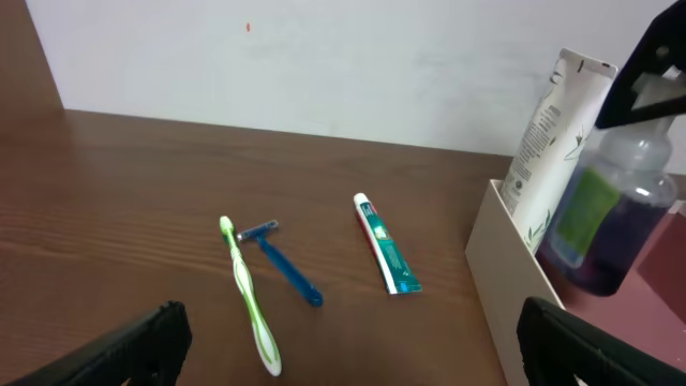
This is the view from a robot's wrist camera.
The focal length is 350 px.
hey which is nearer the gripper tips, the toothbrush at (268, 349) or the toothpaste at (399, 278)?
My pick is the toothbrush.

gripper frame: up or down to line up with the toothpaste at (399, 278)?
In the gripper frame, pointing straight at the toothpaste at (399, 278) requires the gripper to move down.

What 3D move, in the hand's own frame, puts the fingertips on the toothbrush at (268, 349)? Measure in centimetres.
Measured from the fingertips in the gripper frame, the toothbrush at (268, 349) lies 5.5 centimeters to the left, 14.0 centimeters down and 10.5 centimeters forward.

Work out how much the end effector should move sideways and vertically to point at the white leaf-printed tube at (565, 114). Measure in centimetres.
Move 16.0 centimeters to the right and 1.4 centimeters up to align with the white leaf-printed tube at (565, 114).

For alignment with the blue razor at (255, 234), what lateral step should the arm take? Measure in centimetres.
9.5 centimeters to the left.

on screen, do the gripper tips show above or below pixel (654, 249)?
The gripper tips appear below pixel (654, 249) in the picture.

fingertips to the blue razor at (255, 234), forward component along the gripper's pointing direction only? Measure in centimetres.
Approximately 24.1 centimeters.

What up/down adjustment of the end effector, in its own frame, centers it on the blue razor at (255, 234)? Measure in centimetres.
The TCP, moving up or down in the gripper frame to center on the blue razor at (255, 234), needs to go 12.9 centimeters down.

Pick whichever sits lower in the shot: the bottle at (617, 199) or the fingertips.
In the shot, the fingertips appear lower than the bottle at (617, 199).

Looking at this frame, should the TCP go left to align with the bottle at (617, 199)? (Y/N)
N.

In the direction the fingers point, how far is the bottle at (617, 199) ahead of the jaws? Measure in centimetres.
Something like 14.9 centimeters.

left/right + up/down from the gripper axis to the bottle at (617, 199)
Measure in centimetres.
The sideways and vertical offset from the gripper's axis to the bottle at (617, 199) is 19.5 centimeters to the right and 4.0 centimeters down.

